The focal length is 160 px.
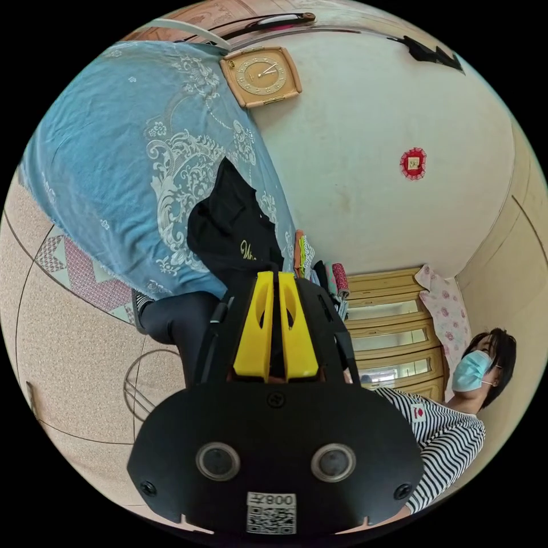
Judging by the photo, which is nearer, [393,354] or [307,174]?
[307,174]

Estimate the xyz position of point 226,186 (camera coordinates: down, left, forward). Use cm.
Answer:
(-29.0, 15.2, 43.9)

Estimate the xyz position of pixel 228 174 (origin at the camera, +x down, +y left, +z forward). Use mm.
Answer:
(-346, 155, 450)

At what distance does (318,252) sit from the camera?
5.961 feet

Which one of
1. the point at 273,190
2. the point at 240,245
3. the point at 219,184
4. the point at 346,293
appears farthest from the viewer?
the point at 346,293

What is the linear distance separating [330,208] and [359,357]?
1685 mm

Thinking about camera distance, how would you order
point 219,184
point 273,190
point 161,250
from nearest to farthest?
point 161,250, point 219,184, point 273,190

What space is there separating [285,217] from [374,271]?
5.360 ft

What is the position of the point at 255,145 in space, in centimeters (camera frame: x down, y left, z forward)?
(-75.6, 11.2, 71.4)

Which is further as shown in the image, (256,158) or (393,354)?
(393,354)

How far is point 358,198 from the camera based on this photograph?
116.8 centimetres

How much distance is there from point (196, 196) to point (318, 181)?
1.077 metres

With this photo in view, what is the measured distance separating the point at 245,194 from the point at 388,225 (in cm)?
151.5

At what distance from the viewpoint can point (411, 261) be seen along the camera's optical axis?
175.1 cm

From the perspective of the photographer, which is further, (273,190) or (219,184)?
(273,190)

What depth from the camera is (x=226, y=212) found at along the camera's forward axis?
1.430 ft

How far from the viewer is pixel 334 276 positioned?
5.461 feet

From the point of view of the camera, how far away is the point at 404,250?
1.604m

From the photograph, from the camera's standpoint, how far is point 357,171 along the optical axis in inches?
37.79

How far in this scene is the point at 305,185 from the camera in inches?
44.66

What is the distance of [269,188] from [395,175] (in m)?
1.035

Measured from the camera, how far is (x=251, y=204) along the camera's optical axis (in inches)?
23.13

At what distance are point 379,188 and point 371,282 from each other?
131.2 cm
